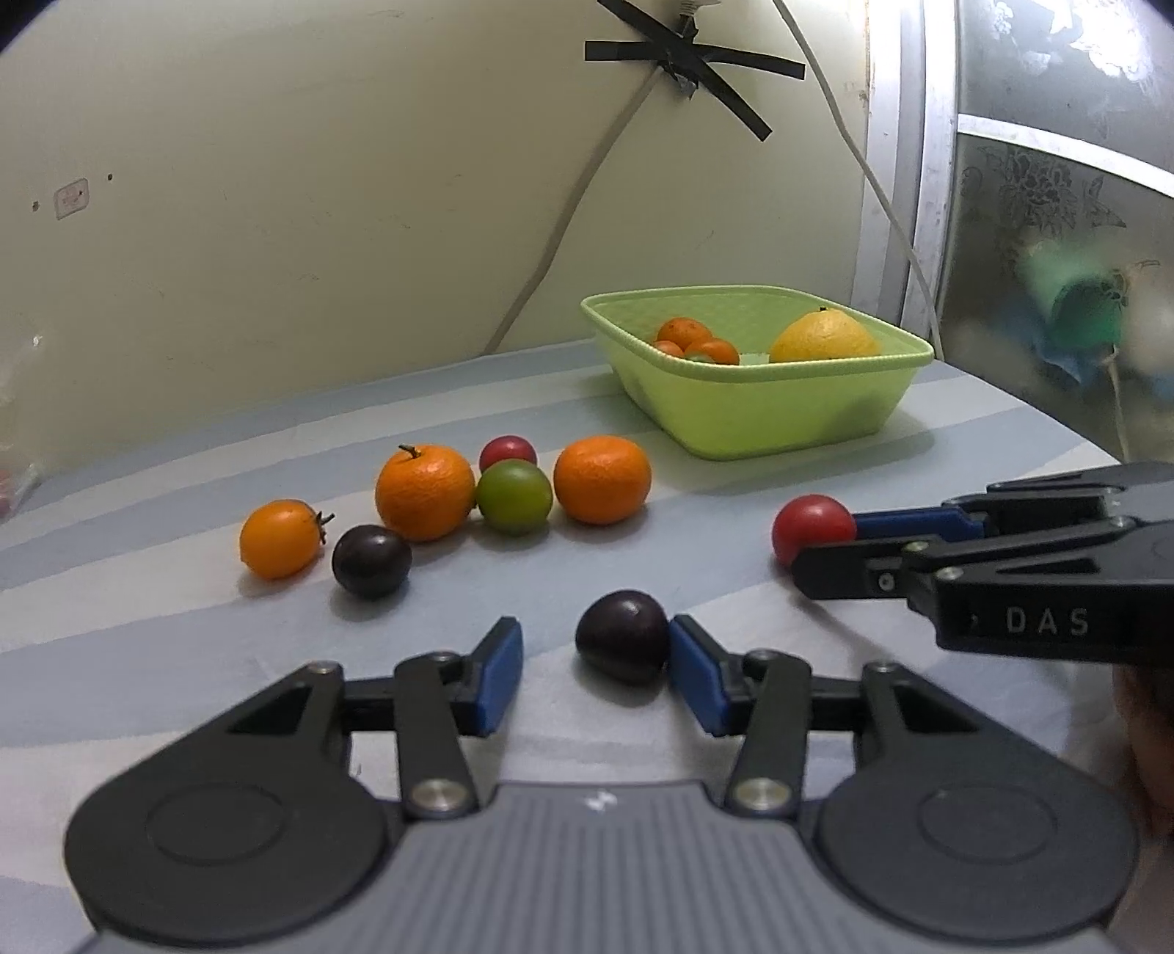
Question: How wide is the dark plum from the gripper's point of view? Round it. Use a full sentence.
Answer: From the image, the width of the dark plum is estimated at 0.03 meters.

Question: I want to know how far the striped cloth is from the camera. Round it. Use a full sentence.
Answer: The camera's distance to the striped cloth comes out to 0.16 meters.

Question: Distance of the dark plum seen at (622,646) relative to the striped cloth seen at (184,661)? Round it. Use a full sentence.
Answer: A string stretched from the striped cloth to the dark plum would measure 0.16 meters.

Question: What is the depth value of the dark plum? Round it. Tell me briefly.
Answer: The dark plum sits 0.15 meters from the camera.

